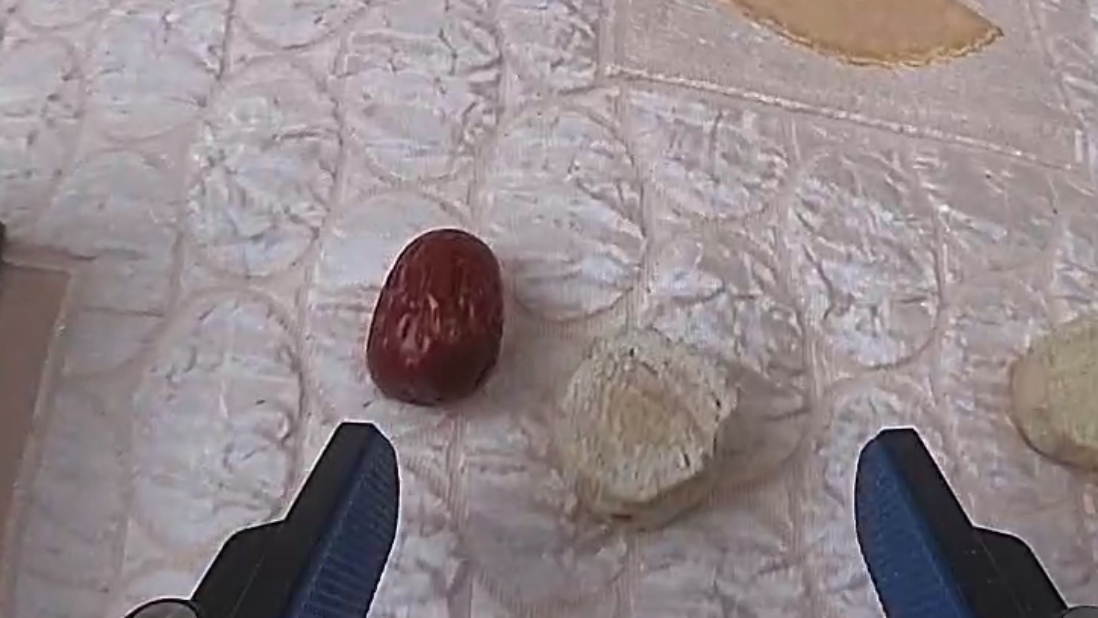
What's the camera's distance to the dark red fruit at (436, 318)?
13.4 centimeters
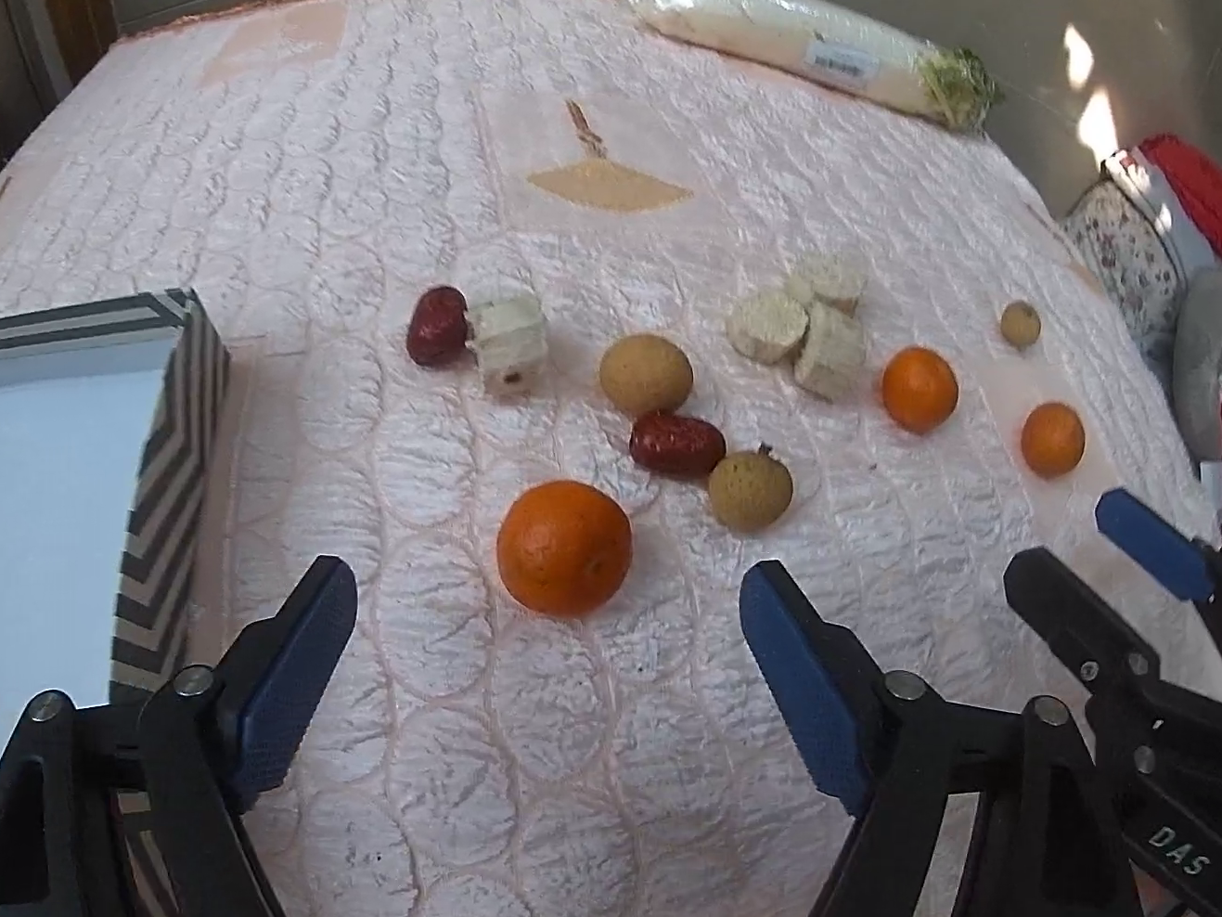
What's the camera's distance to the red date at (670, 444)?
15.9 centimeters
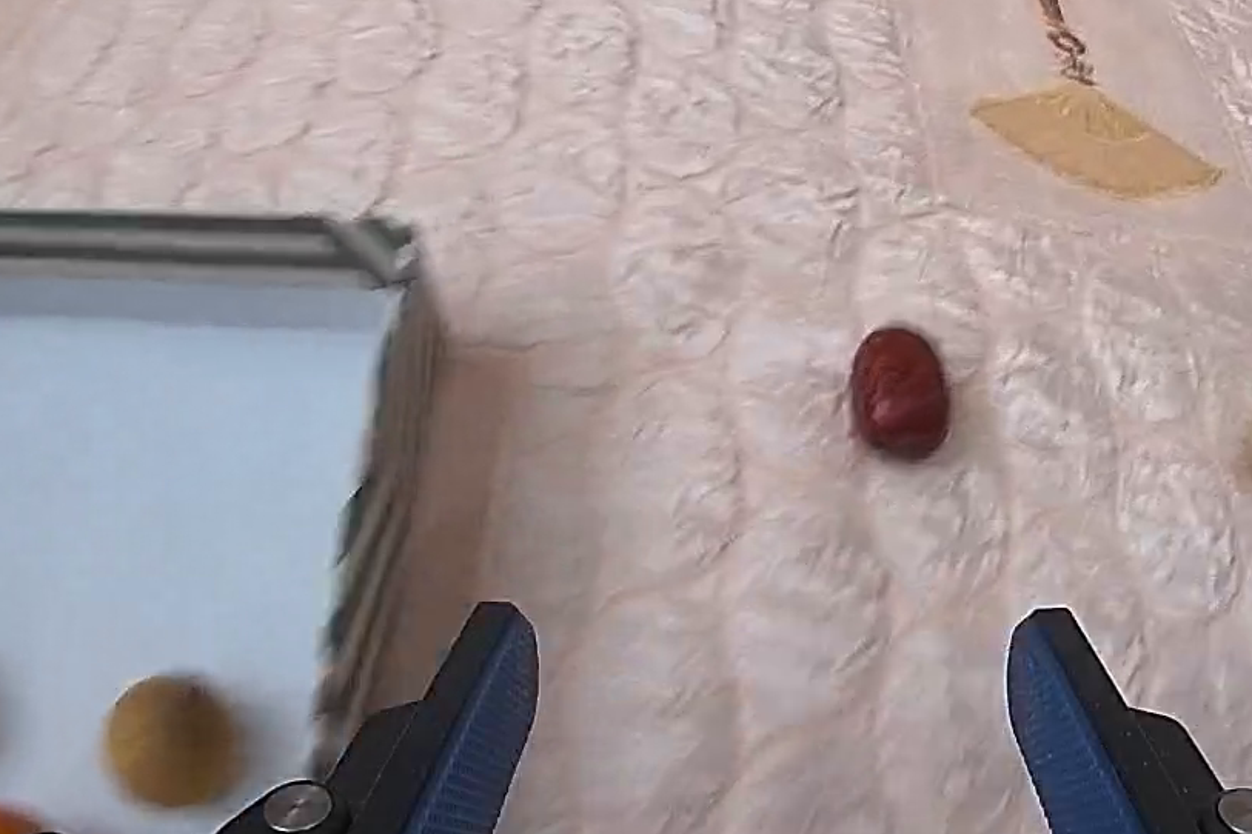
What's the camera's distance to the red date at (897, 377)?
18.0 centimeters
